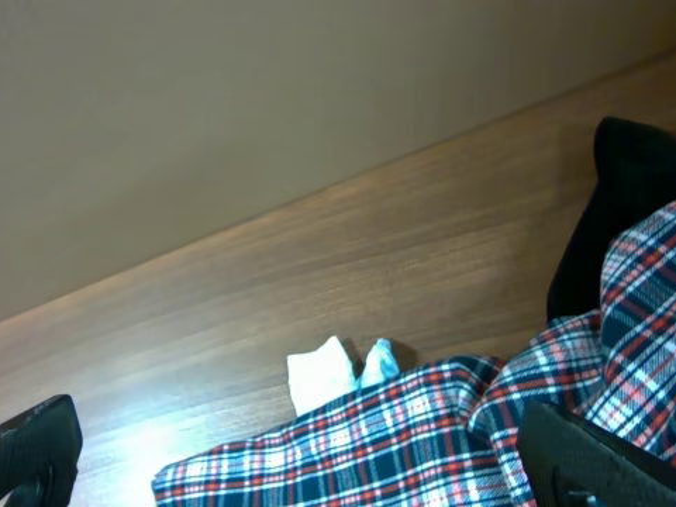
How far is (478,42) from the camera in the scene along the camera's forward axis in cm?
45.6

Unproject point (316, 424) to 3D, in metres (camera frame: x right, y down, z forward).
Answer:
(-0.022, 0.169, 0.449)

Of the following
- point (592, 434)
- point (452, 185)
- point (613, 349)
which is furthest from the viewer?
point (452, 185)

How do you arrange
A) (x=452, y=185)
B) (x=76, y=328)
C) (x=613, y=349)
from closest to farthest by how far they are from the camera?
1. (x=613, y=349)
2. (x=452, y=185)
3. (x=76, y=328)

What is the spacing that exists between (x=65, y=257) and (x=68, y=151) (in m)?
0.219

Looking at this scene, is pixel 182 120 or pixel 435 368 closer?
pixel 435 368

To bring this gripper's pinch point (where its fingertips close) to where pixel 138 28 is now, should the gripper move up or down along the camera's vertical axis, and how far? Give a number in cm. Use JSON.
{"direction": "up", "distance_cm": 21.6}

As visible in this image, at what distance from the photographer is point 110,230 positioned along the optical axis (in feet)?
1.895

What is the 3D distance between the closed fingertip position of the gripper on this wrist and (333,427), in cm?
36.8

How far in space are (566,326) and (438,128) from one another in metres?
0.286

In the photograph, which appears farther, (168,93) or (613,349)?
(168,93)

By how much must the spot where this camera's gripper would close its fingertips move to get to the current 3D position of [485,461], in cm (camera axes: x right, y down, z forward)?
(11.5, 11.9, 25.0)

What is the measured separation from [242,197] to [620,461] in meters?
0.549

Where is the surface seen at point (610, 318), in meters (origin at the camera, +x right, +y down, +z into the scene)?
(0.193, 0.047, 0.336)

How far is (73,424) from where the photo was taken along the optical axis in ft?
0.290

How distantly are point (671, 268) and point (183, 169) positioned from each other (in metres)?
0.461

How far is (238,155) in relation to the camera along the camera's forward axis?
513 millimetres

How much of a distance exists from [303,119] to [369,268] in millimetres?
184

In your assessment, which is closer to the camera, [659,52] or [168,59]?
[168,59]

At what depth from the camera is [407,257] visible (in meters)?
0.527

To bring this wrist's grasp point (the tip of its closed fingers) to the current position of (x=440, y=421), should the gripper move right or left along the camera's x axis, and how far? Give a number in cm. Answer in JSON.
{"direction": "right", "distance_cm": 8.8}

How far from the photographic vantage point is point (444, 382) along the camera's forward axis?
1.275 ft

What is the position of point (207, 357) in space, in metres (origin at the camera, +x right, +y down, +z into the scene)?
(-0.163, 0.129, 0.559)

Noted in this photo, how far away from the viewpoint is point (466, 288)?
1.609ft

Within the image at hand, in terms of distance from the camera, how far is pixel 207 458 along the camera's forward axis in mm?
478

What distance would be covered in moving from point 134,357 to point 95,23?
0.417 m

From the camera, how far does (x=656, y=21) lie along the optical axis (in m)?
0.485
